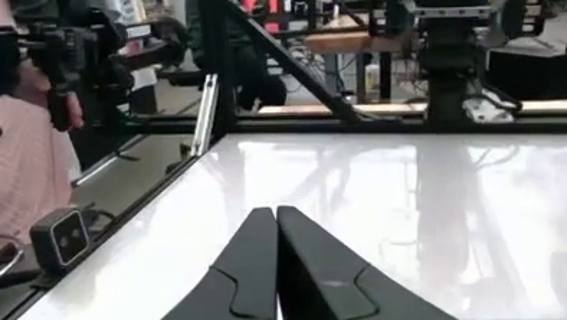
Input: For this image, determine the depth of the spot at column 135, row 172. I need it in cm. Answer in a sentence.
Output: The distance between the lens and the spot at column 135, row 172 is 302.7 cm.
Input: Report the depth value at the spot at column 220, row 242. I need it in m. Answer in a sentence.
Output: From the viewpoint of this photo, the spot at column 220, row 242 is 0.471 m away.
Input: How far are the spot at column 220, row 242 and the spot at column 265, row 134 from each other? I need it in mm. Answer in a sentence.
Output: The spot at column 220, row 242 and the spot at column 265, row 134 sit about 352 mm from each other.
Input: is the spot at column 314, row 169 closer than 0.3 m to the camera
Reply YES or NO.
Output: NO
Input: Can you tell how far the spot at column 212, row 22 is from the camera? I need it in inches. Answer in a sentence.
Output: The estimated depth of the spot at column 212, row 22 from the camera is 30.0 in.
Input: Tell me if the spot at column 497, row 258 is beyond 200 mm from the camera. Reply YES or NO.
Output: YES
